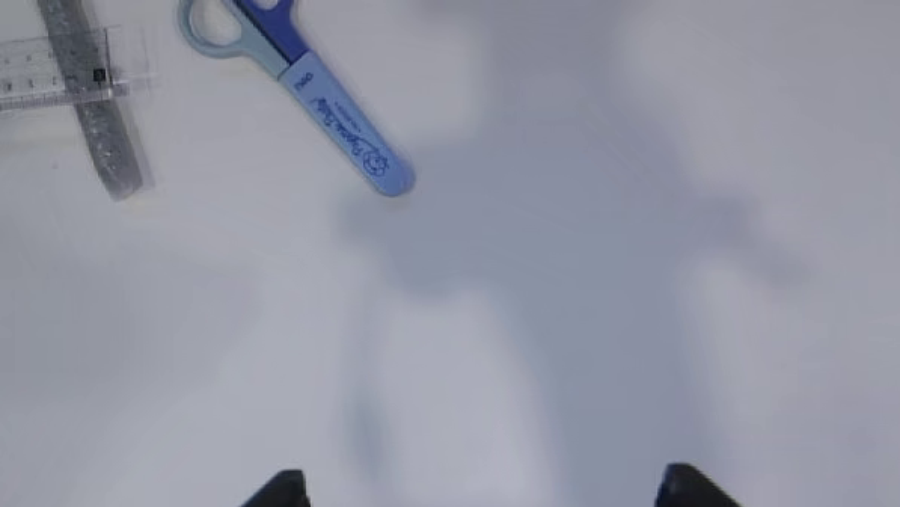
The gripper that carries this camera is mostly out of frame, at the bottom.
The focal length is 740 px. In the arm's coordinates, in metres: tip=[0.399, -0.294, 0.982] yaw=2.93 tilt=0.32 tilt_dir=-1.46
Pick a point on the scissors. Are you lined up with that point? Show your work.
Scissors: pixel (269, 41)
Going straight down, the gripper lands at: (517, 336)
Gap right in the image ≈ -0.104 m
Gap up in the image ≈ 0.123 m
Image right, in the arm's axes = (cos(yaw), sin(yaw)) = (cos(2.93), sin(2.93)) = (-0.978, 0.210)
Image up, in the arm's axes = (-sin(yaw), cos(yaw)) = (-0.210, -0.978)
Move = gap right × image right + gap up × image up = -0.104 × (-0.978, 0.210) + 0.123 × (-0.210, -0.978) = (0.076, -0.142) m
New position = tip + move = (0.399, -0.294) + (0.076, -0.142) = (0.475, -0.436) m
Length of the move = √(0.076² + (-0.142)²) = 0.161 m
Lined up (within 0.02 m)? 0.161 ≥ 0.02, so no
